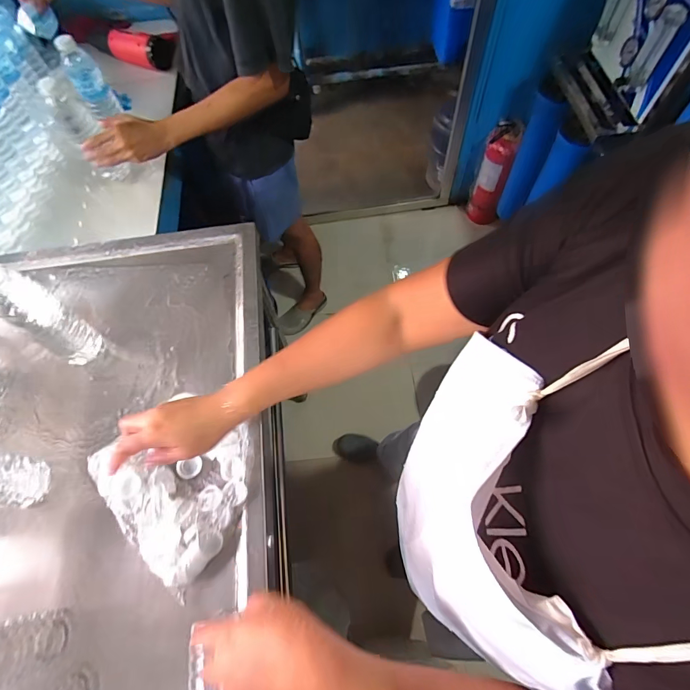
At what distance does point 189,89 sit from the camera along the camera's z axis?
82.7 cm

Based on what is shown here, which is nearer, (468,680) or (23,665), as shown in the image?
(468,680)

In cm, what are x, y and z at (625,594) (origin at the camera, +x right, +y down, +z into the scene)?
(13.1, 11.7, 18.1)

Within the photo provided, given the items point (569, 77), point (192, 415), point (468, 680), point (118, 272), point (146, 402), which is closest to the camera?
point (468, 680)

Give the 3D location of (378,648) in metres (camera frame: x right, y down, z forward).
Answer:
(0.098, 0.878, 1.117)

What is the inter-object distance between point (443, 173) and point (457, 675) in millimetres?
1926

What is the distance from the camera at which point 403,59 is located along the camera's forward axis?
2.318 m

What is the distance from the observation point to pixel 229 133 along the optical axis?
891 millimetres

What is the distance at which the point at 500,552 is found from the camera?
25.0 centimetres

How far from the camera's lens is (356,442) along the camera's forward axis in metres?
1.358

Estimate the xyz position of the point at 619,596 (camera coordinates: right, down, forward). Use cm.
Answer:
(13.0, 11.9, 18.3)

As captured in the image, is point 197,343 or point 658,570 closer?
point 658,570

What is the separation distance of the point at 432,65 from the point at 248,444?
2.396 metres

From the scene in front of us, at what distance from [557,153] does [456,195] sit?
715mm

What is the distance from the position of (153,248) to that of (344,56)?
2081 mm

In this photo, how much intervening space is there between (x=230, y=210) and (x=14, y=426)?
73.4 centimetres

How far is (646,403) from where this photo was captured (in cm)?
19.5

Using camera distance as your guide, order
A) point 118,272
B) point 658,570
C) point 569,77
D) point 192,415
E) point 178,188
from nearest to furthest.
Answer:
point 658,570, point 192,415, point 118,272, point 178,188, point 569,77

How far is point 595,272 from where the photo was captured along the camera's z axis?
0.242m

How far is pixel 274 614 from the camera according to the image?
32.4 centimetres

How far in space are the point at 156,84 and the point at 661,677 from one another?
4.416ft

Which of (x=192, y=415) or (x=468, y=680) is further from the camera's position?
(x=192, y=415)

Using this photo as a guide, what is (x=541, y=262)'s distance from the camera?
0.925 ft
